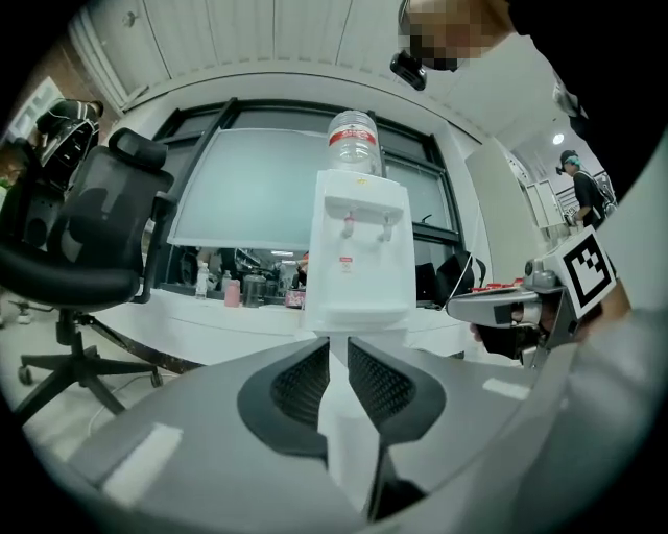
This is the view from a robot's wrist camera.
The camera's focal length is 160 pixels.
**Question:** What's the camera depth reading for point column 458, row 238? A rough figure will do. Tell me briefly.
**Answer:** I'd say 1306 millimeters.

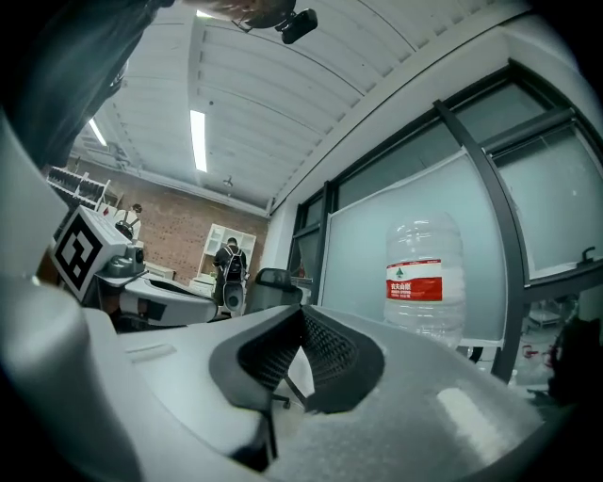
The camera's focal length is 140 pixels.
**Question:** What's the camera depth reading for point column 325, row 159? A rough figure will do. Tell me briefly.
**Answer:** I'd say 1663 millimeters.

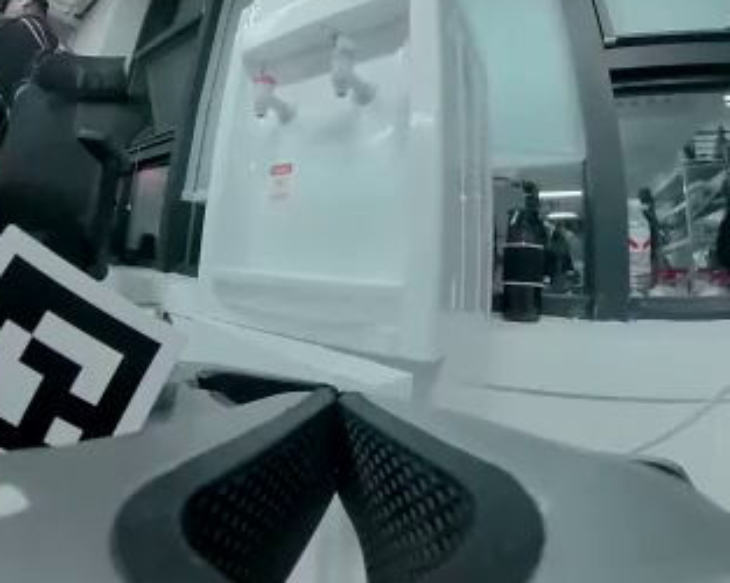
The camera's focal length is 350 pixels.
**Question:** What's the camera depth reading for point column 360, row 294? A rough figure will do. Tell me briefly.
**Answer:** I'd say 274 millimeters.

